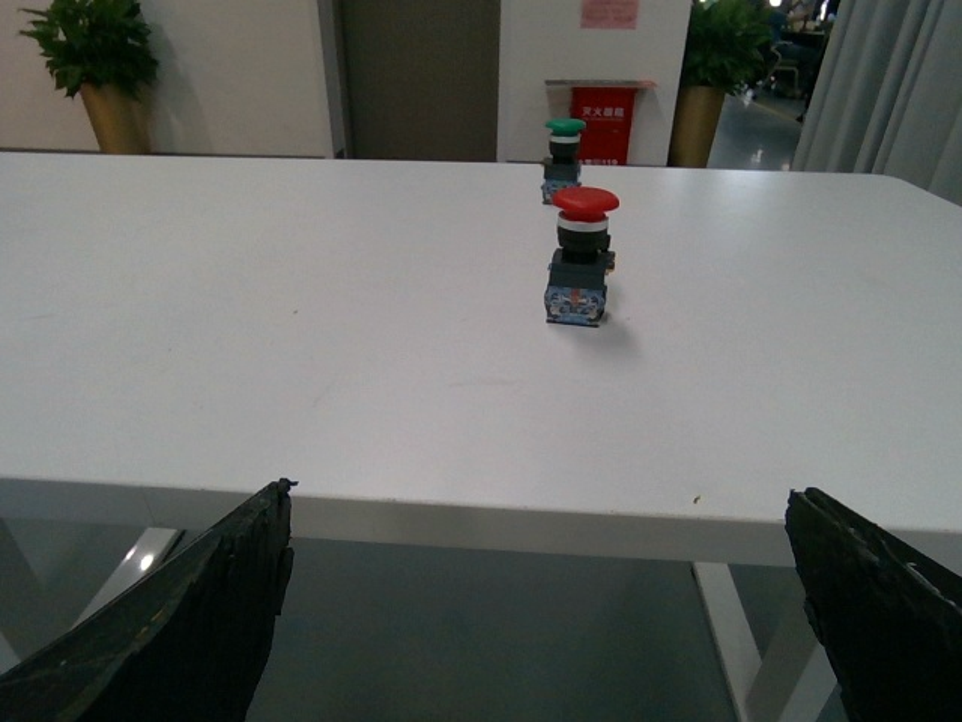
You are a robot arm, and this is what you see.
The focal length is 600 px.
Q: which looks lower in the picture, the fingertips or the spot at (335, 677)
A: the spot at (335, 677)
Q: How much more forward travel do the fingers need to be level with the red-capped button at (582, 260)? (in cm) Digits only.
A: 26.3
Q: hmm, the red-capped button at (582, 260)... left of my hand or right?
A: right
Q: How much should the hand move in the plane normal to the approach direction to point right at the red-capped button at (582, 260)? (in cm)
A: 5.1 right; 5.3 down
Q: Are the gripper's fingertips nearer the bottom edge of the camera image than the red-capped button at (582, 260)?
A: yes
